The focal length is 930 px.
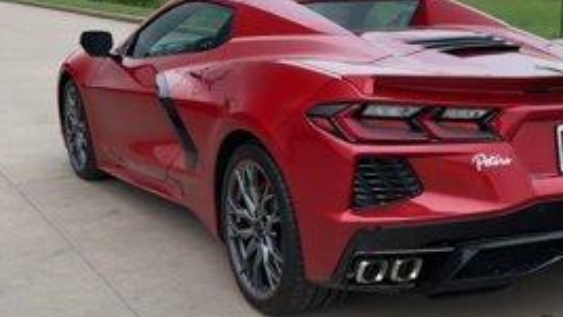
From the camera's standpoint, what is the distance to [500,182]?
321 cm

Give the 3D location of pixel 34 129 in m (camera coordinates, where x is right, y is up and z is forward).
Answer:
(-2.14, 0.24, 8.20)

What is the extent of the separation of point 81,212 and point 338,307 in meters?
2.19

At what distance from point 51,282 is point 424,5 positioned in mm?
2350

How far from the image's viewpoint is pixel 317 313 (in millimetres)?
3958

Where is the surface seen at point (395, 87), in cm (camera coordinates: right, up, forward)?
(40, 25, 325)

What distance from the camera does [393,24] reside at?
183 inches

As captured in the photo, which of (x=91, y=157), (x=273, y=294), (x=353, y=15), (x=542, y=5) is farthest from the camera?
(x=542, y=5)

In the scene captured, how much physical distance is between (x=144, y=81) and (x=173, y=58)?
1.08ft

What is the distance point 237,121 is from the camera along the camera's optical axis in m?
3.90

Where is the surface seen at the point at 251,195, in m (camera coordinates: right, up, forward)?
(-0.12, -0.16, 3.95)

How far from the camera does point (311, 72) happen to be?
11.4 ft

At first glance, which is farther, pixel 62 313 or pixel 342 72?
pixel 62 313

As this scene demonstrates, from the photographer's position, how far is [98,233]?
17.1 ft

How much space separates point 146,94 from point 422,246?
7.52 ft

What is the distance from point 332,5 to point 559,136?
159cm

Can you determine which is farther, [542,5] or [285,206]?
[542,5]

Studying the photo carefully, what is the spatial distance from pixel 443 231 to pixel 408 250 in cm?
14

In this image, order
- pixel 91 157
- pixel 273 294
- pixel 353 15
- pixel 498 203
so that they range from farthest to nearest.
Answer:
pixel 91 157
pixel 353 15
pixel 273 294
pixel 498 203

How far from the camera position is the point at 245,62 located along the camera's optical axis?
13.1 ft

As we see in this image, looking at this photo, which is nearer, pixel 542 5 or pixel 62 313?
pixel 62 313

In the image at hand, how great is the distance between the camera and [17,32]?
59.4 ft

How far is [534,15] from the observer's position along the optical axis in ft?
75.3
